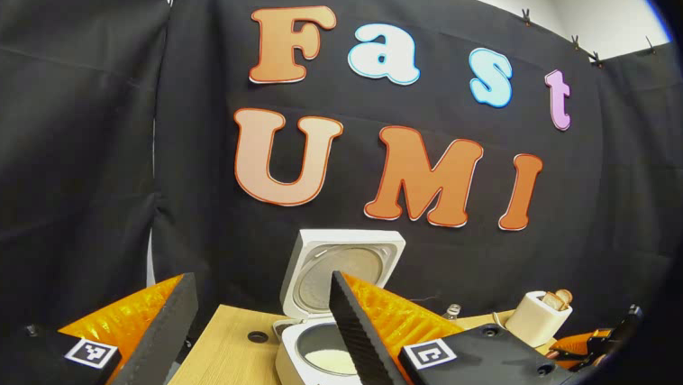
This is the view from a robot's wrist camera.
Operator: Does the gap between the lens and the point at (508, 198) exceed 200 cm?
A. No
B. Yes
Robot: A
